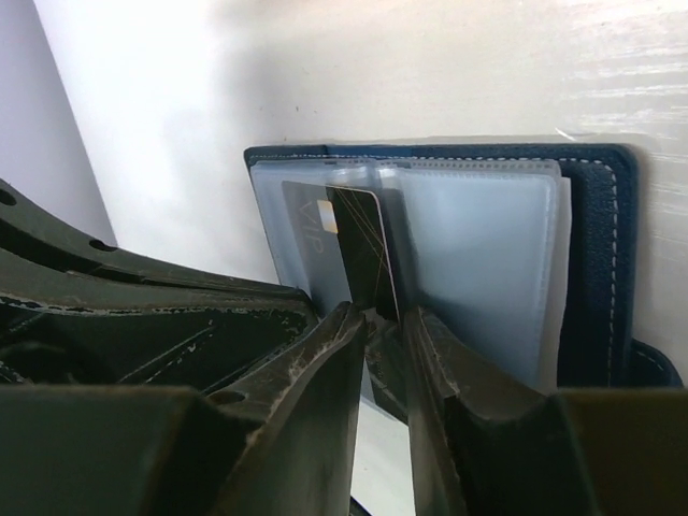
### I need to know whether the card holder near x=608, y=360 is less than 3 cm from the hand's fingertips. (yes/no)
no

